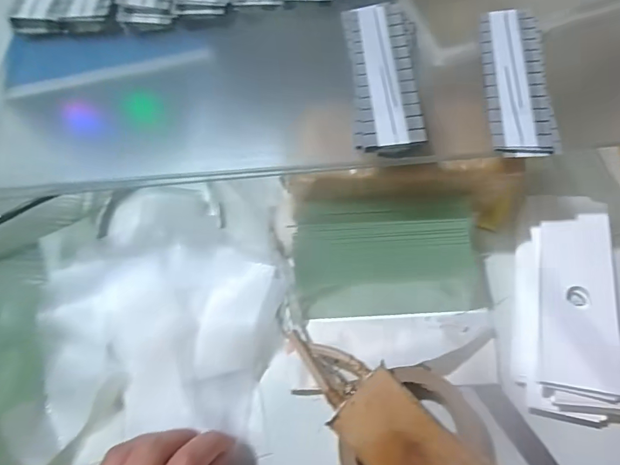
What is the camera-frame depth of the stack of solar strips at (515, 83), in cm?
29.5
